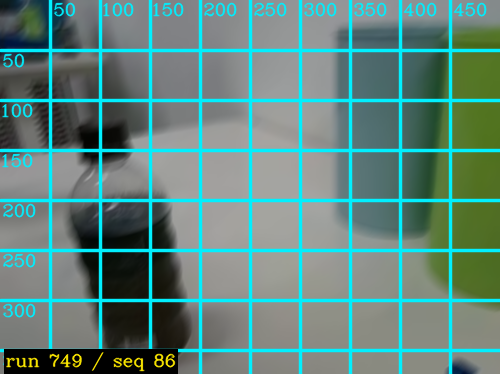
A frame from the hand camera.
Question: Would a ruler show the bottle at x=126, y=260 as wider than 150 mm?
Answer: No

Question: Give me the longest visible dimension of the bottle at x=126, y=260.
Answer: Approx. 184 mm

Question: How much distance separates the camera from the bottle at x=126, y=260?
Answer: Approx. 303 mm

